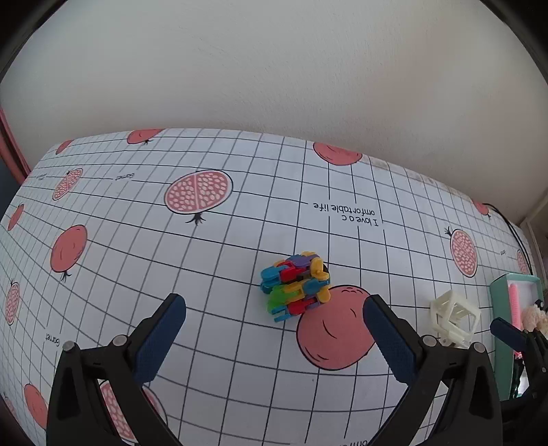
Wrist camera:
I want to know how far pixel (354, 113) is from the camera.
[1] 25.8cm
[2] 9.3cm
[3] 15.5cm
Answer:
[1] 25.8cm
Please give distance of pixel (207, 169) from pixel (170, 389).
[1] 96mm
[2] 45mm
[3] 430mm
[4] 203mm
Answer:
[4] 203mm
